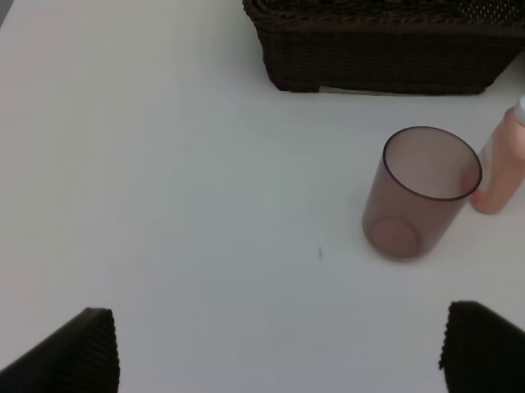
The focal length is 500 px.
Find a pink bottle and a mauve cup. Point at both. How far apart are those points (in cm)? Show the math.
Pink bottle: pixel (502, 155), depth ~ 42.5 cm
Mauve cup: pixel (429, 171), depth ~ 41.2 cm
Offset in the image plane ~ 6.7 cm
Depth offset = 42.5 - 41.2 = 1.3 cm
Distance = sqrt(offset in the image plane**2 + depth offset**2) = sqrt(6.7**2 + 1.3**2) = 6.8 cm
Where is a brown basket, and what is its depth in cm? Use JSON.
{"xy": [407, 47], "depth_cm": 49.0}
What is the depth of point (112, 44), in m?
0.605
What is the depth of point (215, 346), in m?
0.381
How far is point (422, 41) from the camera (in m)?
0.482
